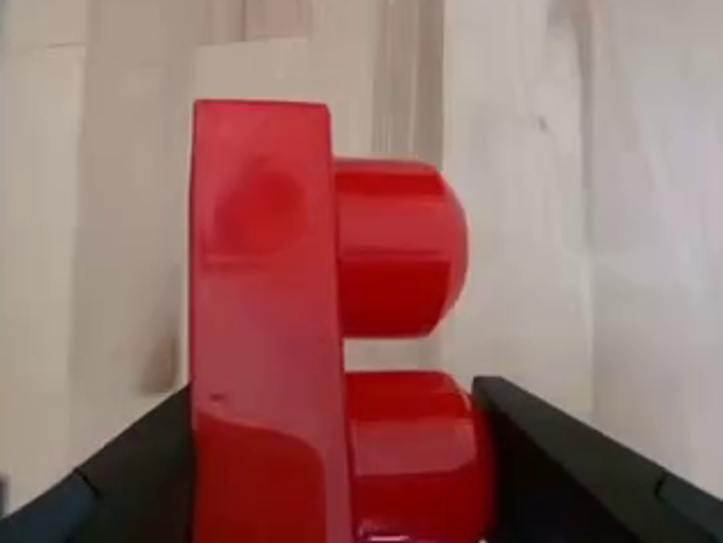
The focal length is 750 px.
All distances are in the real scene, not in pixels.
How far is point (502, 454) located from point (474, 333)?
6.28 inches

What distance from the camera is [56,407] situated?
278 millimetres

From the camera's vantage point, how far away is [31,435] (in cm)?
28.0

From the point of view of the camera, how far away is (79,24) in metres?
0.29

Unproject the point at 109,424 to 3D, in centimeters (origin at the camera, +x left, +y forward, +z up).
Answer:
(9.6, 27.3, -5.8)

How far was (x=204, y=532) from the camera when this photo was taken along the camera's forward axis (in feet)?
0.27

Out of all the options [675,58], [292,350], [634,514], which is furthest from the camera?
[675,58]

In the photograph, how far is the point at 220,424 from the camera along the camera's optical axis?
0.282ft

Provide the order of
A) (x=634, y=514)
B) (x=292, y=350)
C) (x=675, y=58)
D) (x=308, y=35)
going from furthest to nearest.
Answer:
(x=308, y=35) > (x=675, y=58) > (x=292, y=350) > (x=634, y=514)

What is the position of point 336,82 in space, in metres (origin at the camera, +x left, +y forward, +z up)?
(0.010, 0.267, 0.067)

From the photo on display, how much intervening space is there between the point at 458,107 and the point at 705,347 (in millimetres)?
108

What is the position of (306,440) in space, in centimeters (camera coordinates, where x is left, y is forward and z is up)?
(0.7, 8.7, -2.0)

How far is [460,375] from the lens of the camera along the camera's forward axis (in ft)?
0.82

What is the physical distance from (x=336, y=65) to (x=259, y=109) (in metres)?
0.18

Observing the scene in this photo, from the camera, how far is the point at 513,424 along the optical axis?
91 mm

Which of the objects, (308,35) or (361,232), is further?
(308,35)

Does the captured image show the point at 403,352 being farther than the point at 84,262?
No

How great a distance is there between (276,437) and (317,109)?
0.142ft

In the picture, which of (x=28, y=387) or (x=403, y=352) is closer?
(x=403, y=352)

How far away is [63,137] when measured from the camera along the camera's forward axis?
0.940ft

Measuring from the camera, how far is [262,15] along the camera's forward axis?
0.898 ft

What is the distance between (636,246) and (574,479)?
0.597 feet
